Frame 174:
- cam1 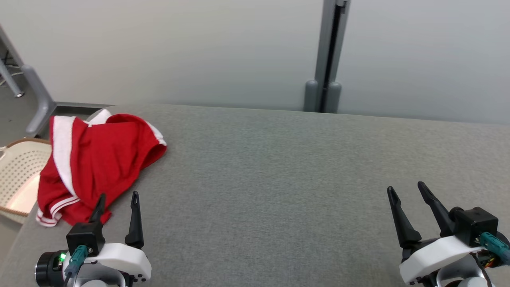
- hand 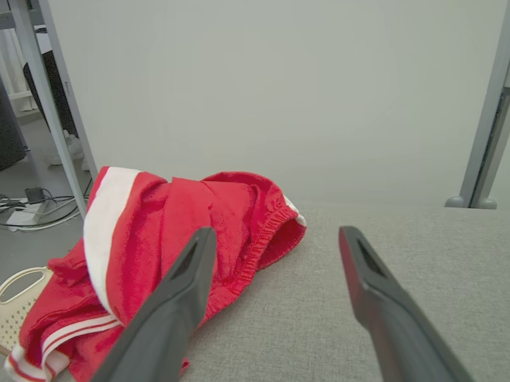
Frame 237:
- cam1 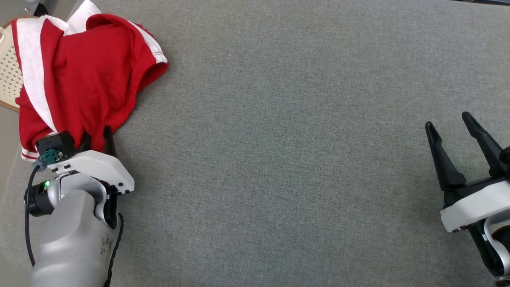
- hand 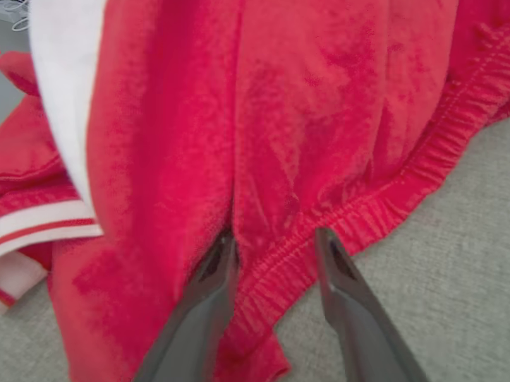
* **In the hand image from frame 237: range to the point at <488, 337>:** 8.6 cm
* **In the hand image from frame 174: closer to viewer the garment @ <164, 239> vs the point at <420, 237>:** the garment @ <164, 239>
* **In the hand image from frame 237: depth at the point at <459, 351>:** 8.5 cm
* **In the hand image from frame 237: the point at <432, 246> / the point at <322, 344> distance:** 5.4 cm
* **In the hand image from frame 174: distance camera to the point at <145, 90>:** 80.3 cm
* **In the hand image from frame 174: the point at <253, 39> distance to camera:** 68.6 cm
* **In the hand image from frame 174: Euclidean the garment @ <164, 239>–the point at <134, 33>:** 66.2 cm
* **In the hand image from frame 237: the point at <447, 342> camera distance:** 8.7 cm
